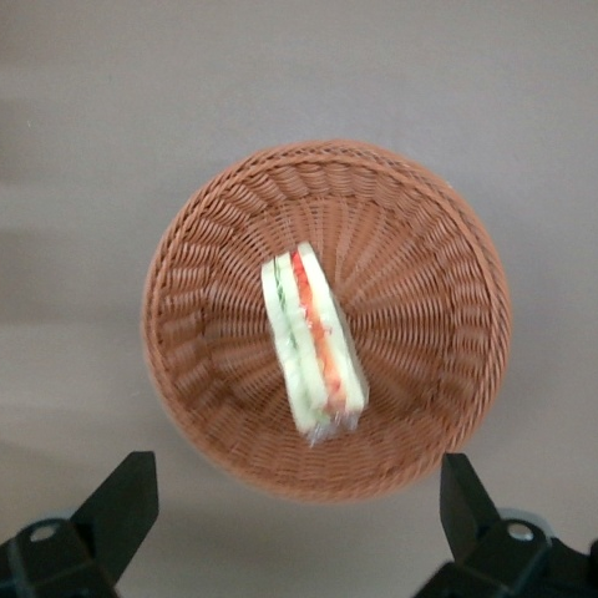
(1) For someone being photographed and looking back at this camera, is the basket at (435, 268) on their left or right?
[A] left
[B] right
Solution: A
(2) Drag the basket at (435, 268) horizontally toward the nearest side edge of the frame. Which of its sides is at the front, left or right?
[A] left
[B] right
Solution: B
